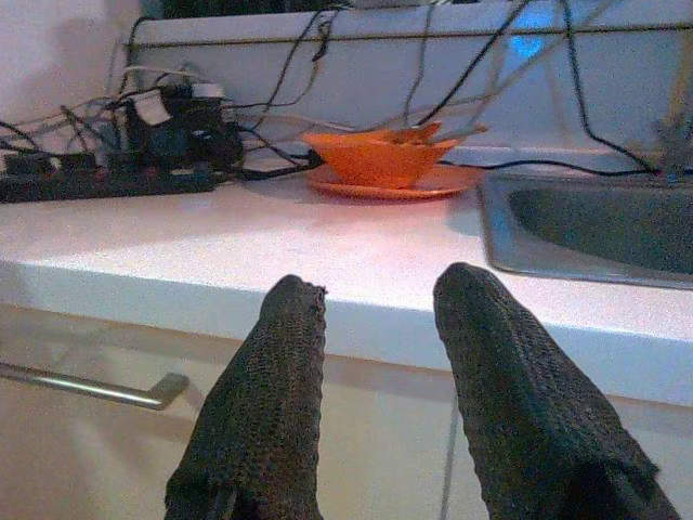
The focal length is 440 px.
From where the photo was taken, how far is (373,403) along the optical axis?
264mm

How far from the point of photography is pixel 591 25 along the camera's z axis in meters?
0.58

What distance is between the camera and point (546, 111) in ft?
2.10

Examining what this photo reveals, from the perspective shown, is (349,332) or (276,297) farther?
(349,332)

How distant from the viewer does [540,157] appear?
667 mm

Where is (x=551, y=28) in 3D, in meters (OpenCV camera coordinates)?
(0.274, -0.316, 0.590)

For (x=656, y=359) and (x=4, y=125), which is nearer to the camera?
(x=656, y=359)

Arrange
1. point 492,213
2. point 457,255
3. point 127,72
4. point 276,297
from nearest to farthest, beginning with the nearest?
point 276,297 → point 457,255 → point 492,213 → point 127,72

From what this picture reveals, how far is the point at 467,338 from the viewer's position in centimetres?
8.4

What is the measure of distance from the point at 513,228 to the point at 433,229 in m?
0.07

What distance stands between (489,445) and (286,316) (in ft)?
0.14

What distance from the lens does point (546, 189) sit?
578 mm

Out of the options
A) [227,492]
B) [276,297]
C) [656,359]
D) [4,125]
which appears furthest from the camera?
[4,125]

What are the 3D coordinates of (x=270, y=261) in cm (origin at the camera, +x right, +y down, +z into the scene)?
(-5.6, 0.0, 30.9)

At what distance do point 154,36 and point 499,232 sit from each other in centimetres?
70.5

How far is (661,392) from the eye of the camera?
211mm

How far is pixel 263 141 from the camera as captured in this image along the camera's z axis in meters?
0.74

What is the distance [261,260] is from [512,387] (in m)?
0.26

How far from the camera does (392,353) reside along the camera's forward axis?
241 mm

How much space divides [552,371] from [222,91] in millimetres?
747

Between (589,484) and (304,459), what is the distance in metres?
0.04

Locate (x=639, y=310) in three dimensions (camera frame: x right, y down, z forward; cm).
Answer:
(15.5, 2.6, 23.3)

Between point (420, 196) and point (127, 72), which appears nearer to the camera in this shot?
point (420, 196)
